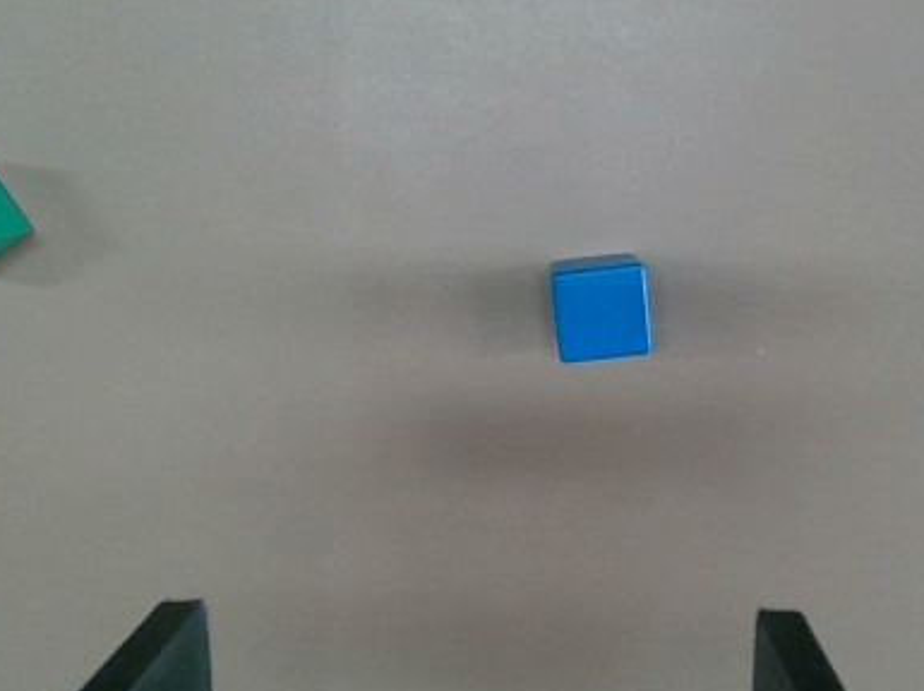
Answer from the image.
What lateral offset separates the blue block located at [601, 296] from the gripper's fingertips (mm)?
Estimate: 41 mm right.
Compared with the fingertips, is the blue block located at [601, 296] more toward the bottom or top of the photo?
The blue block located at [601, 296] is closer to the top edge than the fingertips.
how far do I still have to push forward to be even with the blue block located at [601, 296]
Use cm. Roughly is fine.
The blue block located at [601, 296] is 34 cm ahead.
